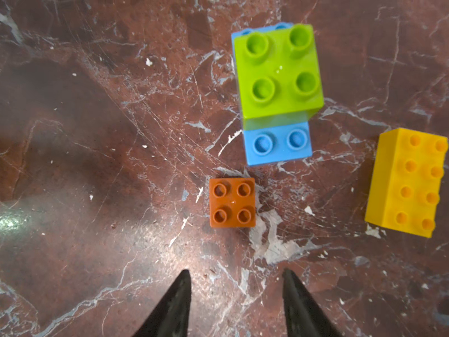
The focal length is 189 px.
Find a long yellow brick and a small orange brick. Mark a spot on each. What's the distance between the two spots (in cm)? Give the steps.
Long yellow brick: at (407, 180), depth ≈ 12.5 cm
Small orange brick: at (232, 202), depth ≈ 13.0 cm
Difference in the image plane ≈ 11.7 cm
Depth difference = 13.0 − 12.5 = 0.5 cm
Straight-line distance = √(difference in the image plane² + depth difference²) = √(11.7² + 0.5²) = 11.7 cm
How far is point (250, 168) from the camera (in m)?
0.15
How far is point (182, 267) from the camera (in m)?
0.15
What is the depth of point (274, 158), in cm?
9.1
